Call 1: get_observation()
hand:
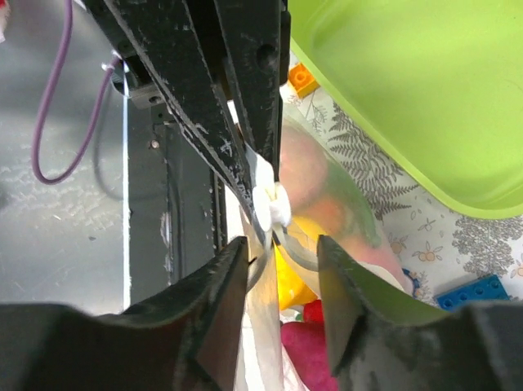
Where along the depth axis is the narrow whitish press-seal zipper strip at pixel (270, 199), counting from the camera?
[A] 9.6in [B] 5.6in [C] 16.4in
[B] 5.6in
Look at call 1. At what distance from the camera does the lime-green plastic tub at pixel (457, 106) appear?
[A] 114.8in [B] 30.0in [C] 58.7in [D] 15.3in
[D] 15.3in
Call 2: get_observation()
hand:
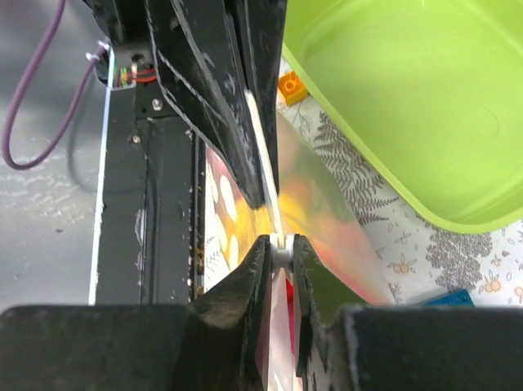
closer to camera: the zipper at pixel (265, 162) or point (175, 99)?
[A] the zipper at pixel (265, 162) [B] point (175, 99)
[A] the zipper at pixel (265, 162)
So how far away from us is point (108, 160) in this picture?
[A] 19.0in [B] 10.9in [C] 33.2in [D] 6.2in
[A] 19.0in
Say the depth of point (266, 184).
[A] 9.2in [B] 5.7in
[B] 5.7in
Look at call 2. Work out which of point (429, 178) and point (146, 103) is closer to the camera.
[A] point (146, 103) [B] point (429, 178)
[B] point (429, 178)
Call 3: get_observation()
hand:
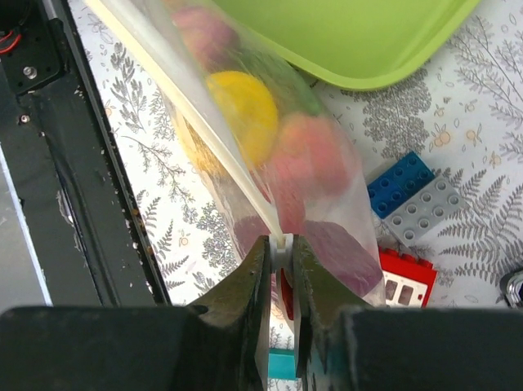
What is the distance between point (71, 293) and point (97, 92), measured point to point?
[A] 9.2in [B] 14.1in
[A] 9.2in
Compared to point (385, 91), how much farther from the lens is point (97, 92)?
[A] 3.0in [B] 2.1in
[A] 3.0in
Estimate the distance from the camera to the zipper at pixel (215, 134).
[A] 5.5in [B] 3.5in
[A] 5.5in
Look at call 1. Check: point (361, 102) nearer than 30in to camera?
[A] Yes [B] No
[A] Yes
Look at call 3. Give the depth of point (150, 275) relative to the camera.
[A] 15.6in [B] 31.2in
[A] 15.6in
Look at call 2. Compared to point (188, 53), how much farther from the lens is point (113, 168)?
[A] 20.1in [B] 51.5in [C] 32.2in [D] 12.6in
[D] 12.6in
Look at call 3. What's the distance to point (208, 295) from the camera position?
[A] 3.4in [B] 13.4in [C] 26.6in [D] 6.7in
[A] 3.4in
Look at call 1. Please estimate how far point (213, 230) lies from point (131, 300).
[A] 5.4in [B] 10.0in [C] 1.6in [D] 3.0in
[A] 5.4in
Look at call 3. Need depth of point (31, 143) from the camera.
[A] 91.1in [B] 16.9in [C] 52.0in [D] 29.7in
[B] 16.9in
